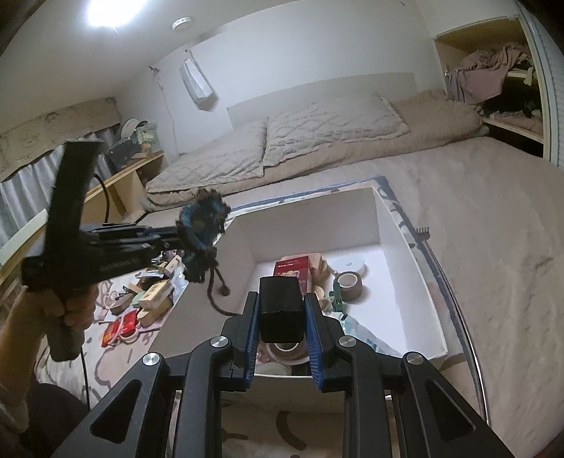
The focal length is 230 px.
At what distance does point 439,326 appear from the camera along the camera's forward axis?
11.9 cm

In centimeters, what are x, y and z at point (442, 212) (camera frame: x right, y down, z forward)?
(37.4, -4.5, 42.9)

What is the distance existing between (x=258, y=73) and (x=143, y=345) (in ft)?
4.503

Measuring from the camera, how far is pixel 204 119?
1268 millimetres

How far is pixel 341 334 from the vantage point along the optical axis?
0.083 meters

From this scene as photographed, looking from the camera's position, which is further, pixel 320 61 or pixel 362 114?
pixel 320 61

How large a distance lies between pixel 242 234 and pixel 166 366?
381mm

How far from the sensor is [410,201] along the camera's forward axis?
20.00 inches

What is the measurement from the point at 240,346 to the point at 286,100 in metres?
1.351

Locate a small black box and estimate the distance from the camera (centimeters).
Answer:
(281,304), 10.4 centimeters

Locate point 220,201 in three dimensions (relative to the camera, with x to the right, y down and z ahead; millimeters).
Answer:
(-63, -29, 225)

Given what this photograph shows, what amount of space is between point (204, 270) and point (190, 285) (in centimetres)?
8.6

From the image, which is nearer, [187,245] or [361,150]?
[187,245]

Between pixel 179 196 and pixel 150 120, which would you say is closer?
pixel 179 196

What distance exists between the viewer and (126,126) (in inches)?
44.20

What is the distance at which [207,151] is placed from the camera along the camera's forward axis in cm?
114.7

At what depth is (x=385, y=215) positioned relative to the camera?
0.298m

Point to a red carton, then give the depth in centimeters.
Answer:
[293, 270], 33.1 centimeters

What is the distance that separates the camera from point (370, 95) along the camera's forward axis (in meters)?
0.967
